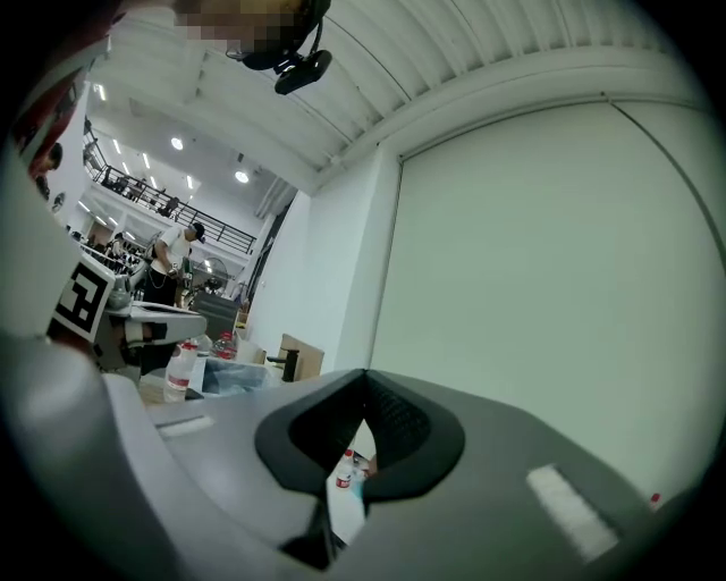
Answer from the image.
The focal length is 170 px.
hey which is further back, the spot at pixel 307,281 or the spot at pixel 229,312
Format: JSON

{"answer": "spot at pixel 229,312"}

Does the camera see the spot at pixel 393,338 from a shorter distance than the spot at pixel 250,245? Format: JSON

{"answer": true}

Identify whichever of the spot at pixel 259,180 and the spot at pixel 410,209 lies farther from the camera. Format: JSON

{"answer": "spot at pixel 259,180"}

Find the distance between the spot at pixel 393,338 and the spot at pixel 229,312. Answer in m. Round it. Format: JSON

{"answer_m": 1.65}

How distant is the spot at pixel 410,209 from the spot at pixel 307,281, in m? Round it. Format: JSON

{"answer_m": 0.81}

